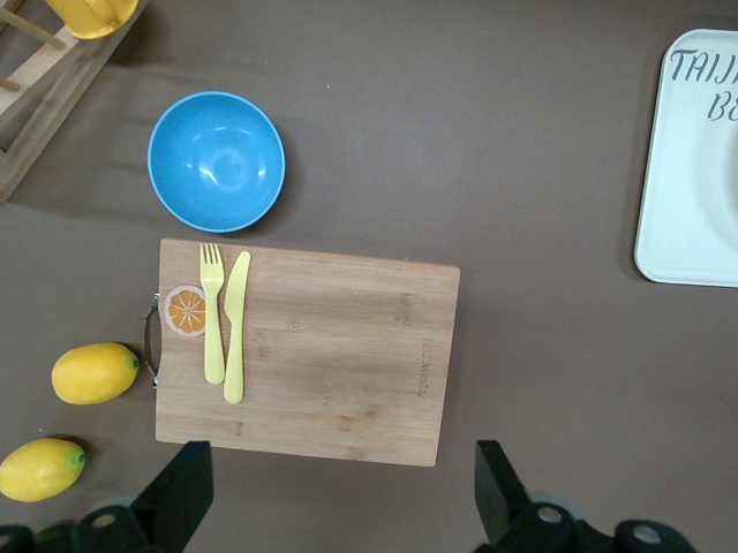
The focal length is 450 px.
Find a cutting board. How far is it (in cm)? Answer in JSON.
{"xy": [347, 333], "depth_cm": 49.7}
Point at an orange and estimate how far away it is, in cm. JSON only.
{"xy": [186, 300], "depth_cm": 48.6}
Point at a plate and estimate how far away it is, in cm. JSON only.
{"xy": [687, 225], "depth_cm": 49.7}
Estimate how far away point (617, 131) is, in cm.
48.3
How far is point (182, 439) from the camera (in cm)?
51.7
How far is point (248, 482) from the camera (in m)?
0.534
